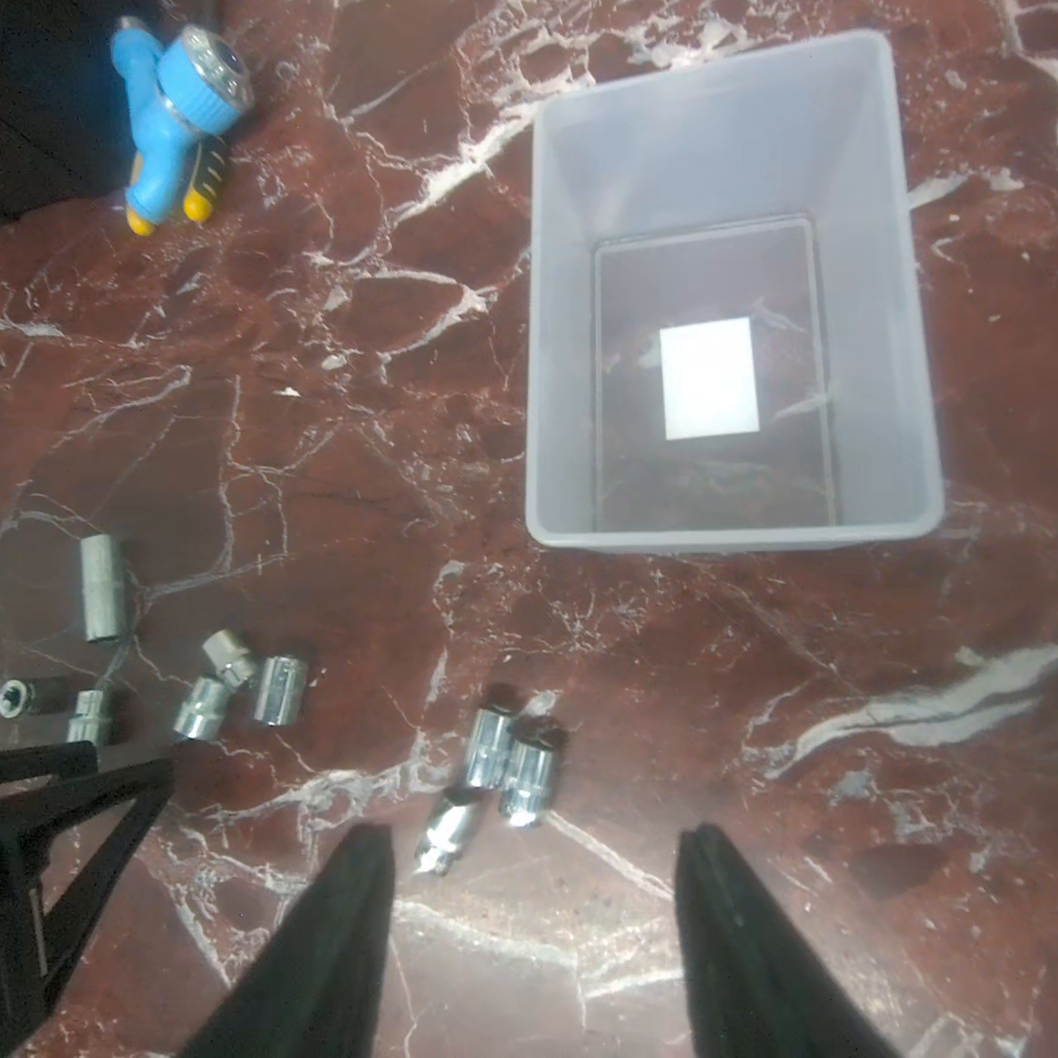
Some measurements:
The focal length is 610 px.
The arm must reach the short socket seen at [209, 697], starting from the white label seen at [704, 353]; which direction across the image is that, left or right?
left
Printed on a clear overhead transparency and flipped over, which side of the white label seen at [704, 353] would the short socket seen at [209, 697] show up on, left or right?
right
